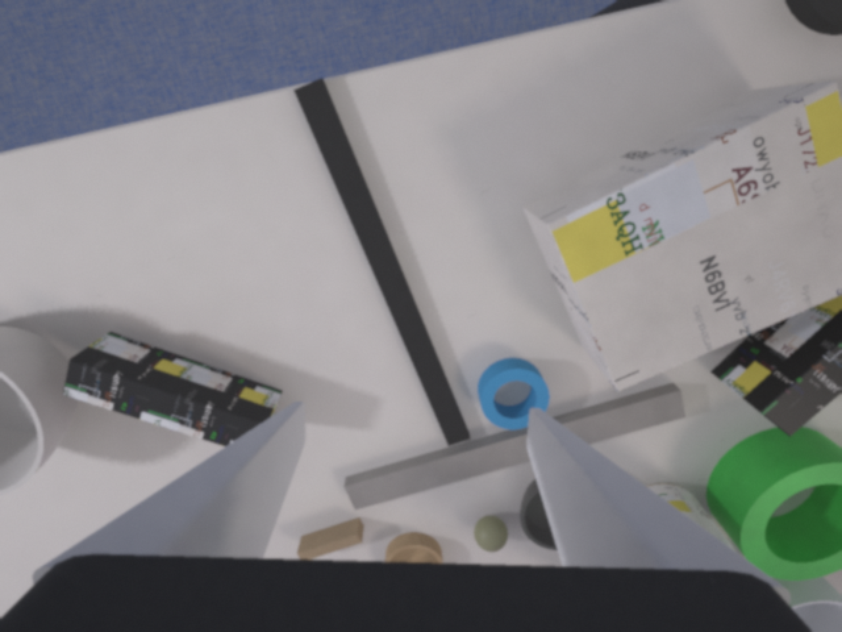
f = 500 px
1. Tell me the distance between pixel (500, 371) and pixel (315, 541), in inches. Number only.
8.6
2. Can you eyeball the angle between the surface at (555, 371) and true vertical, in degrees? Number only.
90
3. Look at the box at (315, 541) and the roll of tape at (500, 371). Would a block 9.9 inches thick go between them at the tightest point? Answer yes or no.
No.
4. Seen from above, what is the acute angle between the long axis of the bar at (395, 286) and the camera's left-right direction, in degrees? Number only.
69
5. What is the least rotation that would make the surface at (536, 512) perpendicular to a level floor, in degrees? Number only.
89
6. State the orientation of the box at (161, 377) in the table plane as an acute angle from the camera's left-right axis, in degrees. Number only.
23
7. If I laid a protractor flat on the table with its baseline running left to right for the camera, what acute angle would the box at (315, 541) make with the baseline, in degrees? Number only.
21
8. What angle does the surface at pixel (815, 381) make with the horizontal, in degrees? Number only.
0
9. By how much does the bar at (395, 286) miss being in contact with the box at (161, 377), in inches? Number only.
4.0
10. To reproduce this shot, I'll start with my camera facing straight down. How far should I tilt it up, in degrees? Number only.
21
